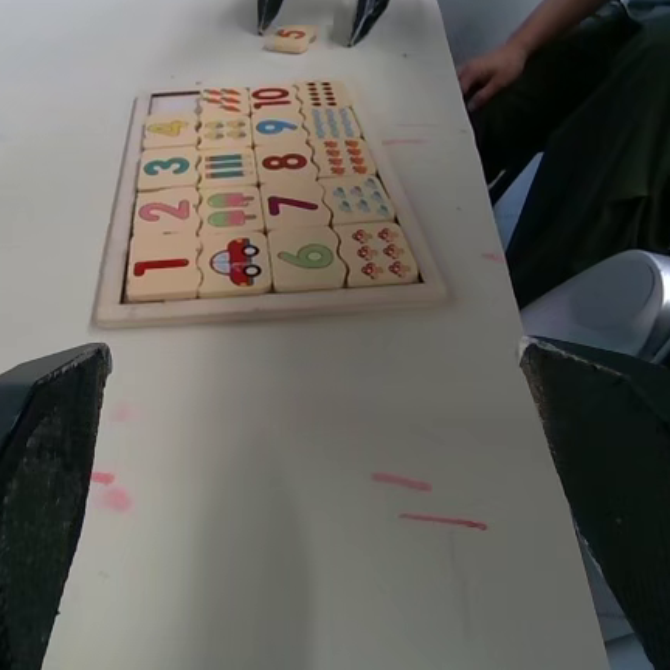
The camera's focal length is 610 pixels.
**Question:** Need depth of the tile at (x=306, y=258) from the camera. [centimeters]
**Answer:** 24.1 centimeters

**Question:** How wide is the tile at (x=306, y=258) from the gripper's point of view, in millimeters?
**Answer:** 26 millimeters

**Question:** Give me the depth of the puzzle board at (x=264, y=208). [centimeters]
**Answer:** 26.6 centimeters

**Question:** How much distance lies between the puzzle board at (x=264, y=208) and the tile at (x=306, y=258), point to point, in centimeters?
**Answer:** 3.8 centimeters

